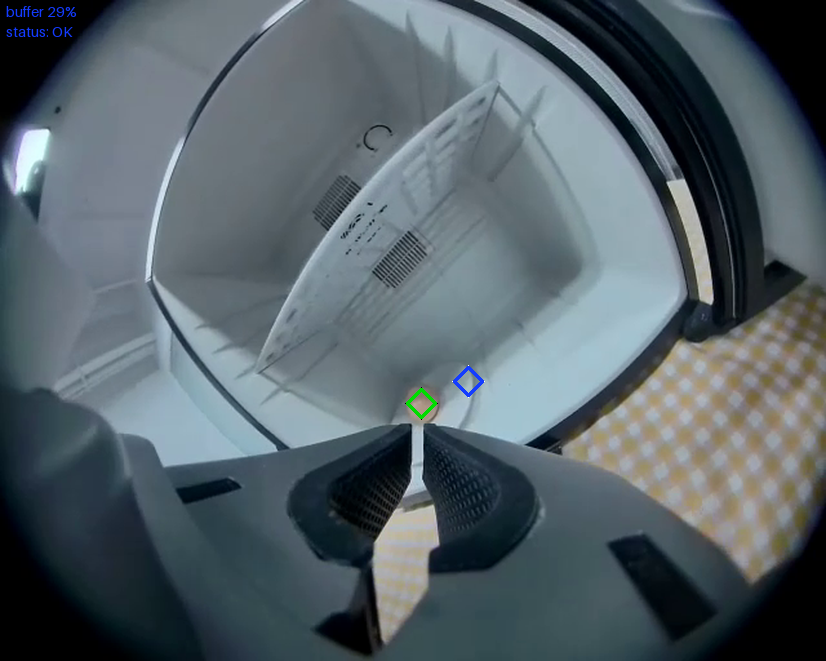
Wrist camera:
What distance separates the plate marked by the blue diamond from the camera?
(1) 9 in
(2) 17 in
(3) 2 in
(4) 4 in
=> 1
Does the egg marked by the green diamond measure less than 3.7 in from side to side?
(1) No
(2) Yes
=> 2
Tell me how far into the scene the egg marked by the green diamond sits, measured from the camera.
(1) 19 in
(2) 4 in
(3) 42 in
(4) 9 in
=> 4
